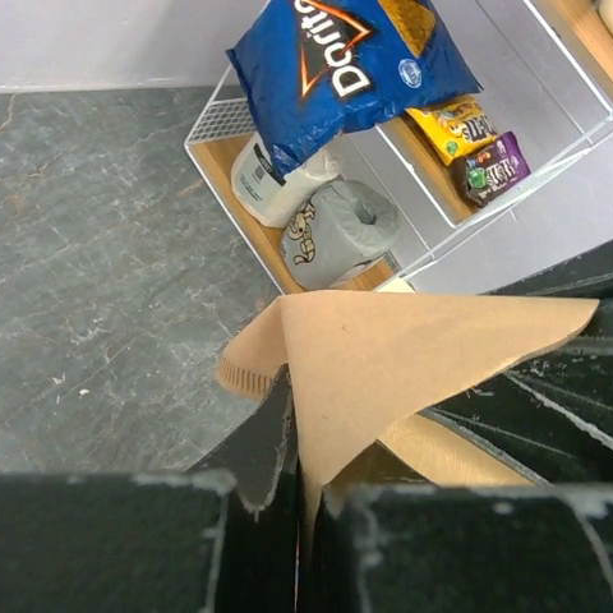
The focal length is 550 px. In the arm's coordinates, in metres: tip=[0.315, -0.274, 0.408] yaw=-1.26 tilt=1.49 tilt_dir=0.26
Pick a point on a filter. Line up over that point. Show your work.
Filter: at (400, 359)
Where the gripper would land: (303, 376)
Error right in the picture ≈ 0.001 m
Error up in the picture ≈ -0.013 m (measured in the arm's xy plane; from this camera angle, the point appears above the landing spot)
Picture right, in the arm's axes = (cos(yaw), sin(yaw)) = (cos(-1.26), sin(-1.26)) = (0.306, -0.952)
Picture up, in the arm's axes = (-sin(yaw), cos(yaw)) = (0.952, 0.306)
Move = error right × picture right + error up × picture up = 0.001 × (0.306, -0.952) + (-0.013) × (0.952, 0.306) = (-0.012, -0.005) m
Target = tip + move = (0.315, -0.274) + (-0.012, -0.005) = (0.303, -0.279) m
Distance to move = √((-0.012)² + (-0.005)²) = 0.013 m
Lined up already (within 0.02 m)? 0.013 < 0.02, so yes
